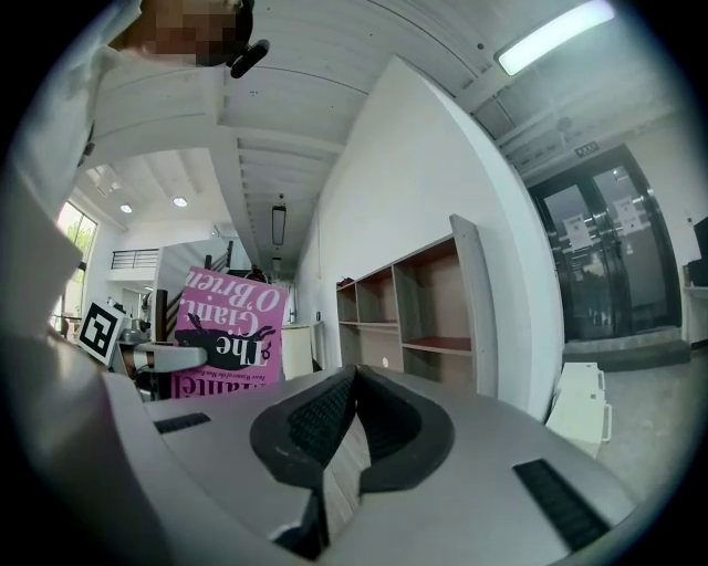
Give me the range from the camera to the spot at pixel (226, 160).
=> Roughly 4.1 feet.
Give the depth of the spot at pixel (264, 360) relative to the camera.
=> It's 0.8 feet away.
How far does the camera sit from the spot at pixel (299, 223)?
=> 9.6 feet.
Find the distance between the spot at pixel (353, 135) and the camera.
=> Looks like 4.0 feet.
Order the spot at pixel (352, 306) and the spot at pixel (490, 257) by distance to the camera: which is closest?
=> the spot at pixel (490, 257)
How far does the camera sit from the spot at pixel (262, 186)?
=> About 6.3 feet.
